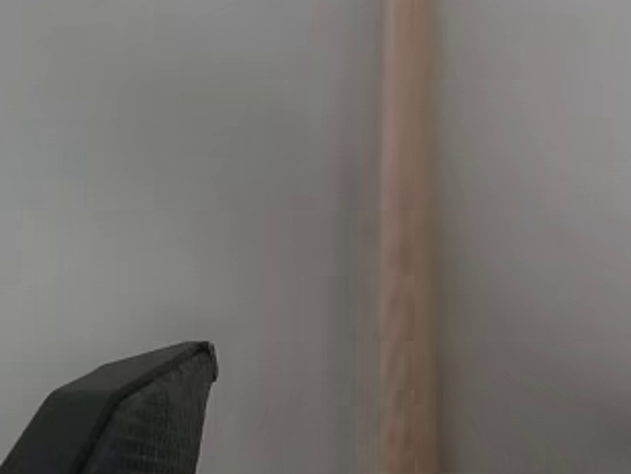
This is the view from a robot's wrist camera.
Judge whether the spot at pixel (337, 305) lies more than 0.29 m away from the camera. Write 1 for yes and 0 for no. 0
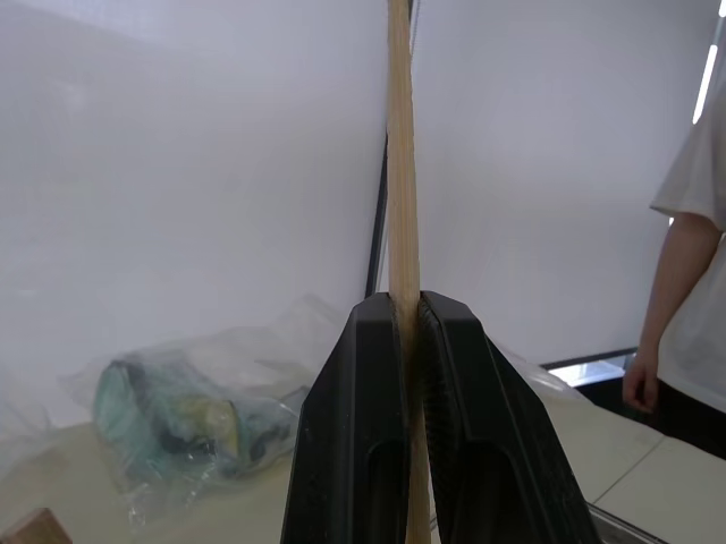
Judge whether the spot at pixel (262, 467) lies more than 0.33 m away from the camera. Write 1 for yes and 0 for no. 1
